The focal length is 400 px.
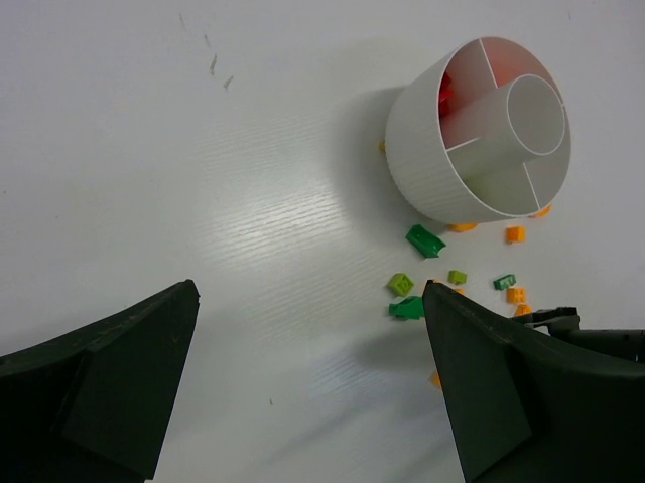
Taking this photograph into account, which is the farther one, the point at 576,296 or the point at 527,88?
the point at 576,296

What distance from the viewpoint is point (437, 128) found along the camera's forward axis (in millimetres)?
285

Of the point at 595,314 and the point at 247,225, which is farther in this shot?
the point at 595,314

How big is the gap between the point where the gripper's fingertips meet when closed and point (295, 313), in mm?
184

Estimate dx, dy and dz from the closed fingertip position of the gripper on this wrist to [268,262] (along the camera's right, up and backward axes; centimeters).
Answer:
(-4.0, 0.2, -17.3)

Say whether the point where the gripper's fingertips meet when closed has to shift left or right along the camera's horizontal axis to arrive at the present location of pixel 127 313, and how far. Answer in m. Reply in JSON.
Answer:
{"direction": "left", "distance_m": 0.049}

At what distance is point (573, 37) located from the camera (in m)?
0.506

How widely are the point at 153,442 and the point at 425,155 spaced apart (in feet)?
0.854

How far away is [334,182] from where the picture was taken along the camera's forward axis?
351 mm

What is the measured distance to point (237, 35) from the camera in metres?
0.325

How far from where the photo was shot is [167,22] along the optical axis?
30.4cm

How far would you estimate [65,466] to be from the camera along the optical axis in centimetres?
7.7

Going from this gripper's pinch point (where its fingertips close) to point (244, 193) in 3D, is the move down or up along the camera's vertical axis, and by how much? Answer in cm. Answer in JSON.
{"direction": "up", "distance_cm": 5.7}

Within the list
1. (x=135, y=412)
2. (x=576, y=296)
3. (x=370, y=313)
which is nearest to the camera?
(x=135, y=412)

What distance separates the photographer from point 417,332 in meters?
0.375

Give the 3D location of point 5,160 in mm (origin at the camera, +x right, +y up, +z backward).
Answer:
(-210, 53, -256)

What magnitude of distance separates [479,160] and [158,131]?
0.253 meters

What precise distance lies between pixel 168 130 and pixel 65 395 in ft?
0.853

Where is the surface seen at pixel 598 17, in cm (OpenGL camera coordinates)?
(36.8, 30.4, -53.0)

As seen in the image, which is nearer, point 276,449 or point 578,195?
point 276,449

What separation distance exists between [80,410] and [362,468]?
319 millimetres

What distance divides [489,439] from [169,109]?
300 mm

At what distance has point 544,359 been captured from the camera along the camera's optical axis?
73 mm

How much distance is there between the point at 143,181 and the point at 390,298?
0.230 metres

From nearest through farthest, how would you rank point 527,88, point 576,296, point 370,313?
1. point 527,88
2. point 370,313
3. point 576,296

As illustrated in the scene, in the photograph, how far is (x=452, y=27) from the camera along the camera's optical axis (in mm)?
422

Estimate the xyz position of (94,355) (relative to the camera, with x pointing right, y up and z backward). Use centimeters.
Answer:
(-5.0, -2.5, -8.4)
